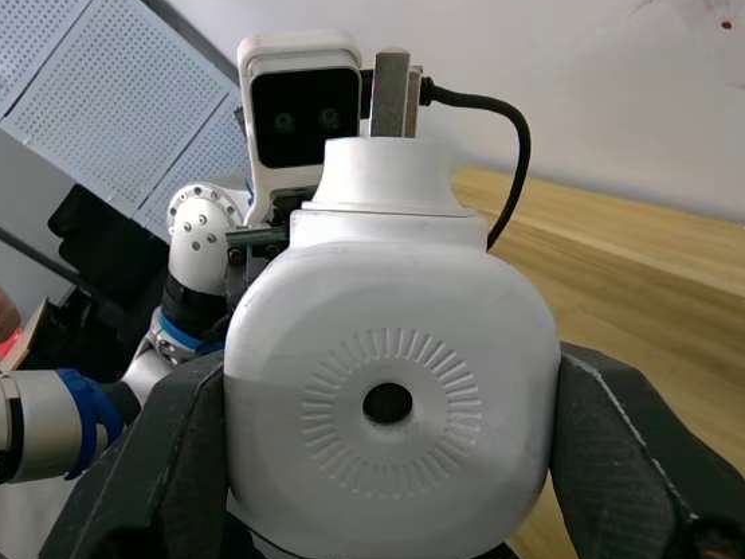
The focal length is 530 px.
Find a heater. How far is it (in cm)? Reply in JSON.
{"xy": [392, 387], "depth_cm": 9.1}
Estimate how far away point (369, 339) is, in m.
0.086
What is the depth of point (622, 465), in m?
0.068
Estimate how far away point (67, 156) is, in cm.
138.7
